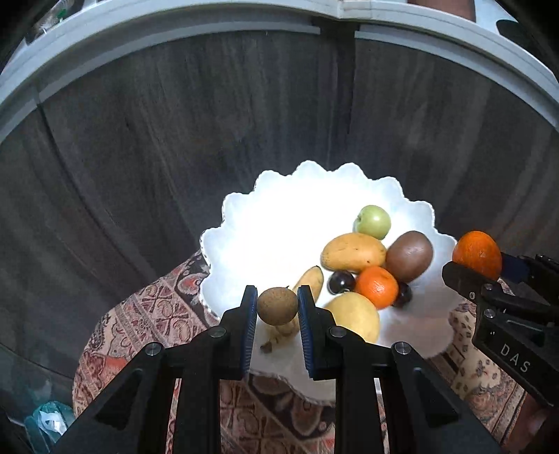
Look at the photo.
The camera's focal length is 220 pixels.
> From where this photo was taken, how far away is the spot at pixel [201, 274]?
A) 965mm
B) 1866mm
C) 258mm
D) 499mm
C)
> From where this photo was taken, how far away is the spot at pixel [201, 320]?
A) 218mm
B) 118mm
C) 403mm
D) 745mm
A)
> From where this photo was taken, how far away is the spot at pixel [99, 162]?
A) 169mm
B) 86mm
A)
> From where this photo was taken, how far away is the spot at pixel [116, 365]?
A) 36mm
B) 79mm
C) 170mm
C)
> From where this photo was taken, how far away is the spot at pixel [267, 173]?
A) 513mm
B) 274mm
B)
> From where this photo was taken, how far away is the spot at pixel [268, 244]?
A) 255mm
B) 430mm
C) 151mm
A)
